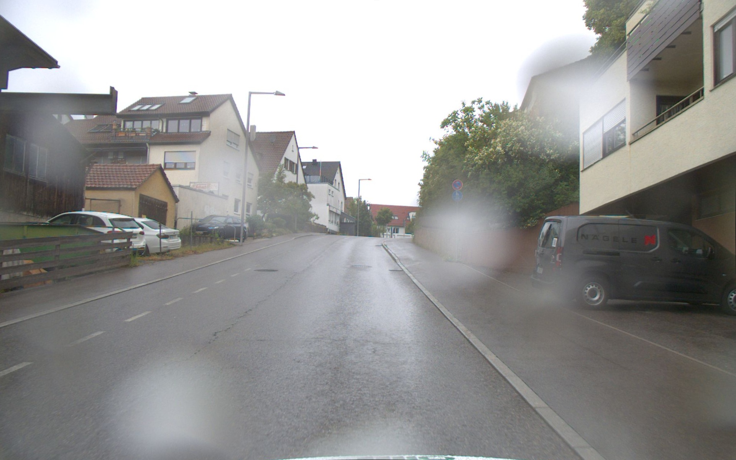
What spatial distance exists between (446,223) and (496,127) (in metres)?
5.76

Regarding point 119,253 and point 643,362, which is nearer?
point 643,362

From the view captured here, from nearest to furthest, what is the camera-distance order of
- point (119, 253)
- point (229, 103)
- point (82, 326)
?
point (82, 326) → point (119, 253) → point (229, 103)

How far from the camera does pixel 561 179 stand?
84.5ft

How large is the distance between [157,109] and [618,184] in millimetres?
42132

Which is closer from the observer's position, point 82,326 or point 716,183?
point 82,326

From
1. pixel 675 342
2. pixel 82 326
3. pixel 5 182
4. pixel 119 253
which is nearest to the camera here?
pixel 675 342

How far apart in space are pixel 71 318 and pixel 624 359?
765 cm

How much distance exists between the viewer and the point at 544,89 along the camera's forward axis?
4056cm

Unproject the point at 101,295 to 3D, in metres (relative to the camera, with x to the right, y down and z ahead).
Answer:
(-5.38, 1.30, 12.20)

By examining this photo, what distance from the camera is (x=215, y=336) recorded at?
27.2 ft

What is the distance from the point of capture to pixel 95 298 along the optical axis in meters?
11.8

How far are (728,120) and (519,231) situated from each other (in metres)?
13.2

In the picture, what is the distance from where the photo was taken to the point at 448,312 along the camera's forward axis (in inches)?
436

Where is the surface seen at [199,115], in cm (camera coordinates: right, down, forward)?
(-1392, -839, 4946)

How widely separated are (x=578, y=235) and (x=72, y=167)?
69.4 feet

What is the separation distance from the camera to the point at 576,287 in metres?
12.3

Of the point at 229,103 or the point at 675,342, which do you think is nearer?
the point at 675,342

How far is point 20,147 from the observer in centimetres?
2371

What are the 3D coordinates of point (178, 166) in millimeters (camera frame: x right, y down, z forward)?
(-15323, -4451, 48436)

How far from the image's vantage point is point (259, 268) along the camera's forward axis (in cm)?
1994

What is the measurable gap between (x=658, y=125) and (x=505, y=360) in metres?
10.5

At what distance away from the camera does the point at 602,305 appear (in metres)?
12.6
